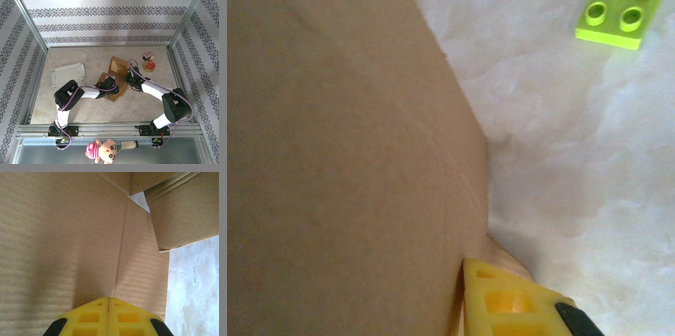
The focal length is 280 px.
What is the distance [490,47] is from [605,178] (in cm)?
10.2

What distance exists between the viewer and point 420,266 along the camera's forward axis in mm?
69

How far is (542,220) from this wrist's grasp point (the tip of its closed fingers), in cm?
7.5

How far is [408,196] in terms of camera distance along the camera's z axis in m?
0.070

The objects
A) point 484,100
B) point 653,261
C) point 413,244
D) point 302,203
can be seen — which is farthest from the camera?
point 484,100

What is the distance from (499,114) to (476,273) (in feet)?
0.354

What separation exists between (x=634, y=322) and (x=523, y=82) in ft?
0.439

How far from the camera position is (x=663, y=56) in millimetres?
131

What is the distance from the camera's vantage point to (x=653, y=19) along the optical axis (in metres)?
0.134

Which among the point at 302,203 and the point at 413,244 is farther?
the point at 413,244

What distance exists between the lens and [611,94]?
139 mm

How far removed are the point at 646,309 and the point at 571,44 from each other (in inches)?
5.42

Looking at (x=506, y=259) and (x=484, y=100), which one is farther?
(x=484, y=100)

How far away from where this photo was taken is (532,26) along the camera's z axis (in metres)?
0.161

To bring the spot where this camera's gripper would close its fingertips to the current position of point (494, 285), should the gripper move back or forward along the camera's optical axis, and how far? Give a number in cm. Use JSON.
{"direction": "back", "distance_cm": 2.1}

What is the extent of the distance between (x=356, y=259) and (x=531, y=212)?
120 millimetres

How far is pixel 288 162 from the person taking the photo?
0.041 m

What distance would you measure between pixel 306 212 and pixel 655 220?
145 mm

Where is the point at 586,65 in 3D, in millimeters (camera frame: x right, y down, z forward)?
(72, -56, 146)

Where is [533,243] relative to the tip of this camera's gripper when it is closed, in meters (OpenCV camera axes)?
(0.044, 0.005, 0.057)

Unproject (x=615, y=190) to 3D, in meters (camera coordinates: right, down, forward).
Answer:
(0.081, 0.009, 0.135)

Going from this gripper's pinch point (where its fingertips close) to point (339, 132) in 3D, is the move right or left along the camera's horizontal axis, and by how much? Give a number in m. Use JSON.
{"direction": "left", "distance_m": 0.021}

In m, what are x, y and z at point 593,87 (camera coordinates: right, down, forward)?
(0.075, -0.044, 0.143)

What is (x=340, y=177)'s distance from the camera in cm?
5.0

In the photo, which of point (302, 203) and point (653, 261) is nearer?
point (302, 203)

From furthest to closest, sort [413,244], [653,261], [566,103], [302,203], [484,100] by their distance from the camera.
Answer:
[484,100], [566,103], [653,261], [413,244], [302,203]

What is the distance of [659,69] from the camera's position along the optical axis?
131mm
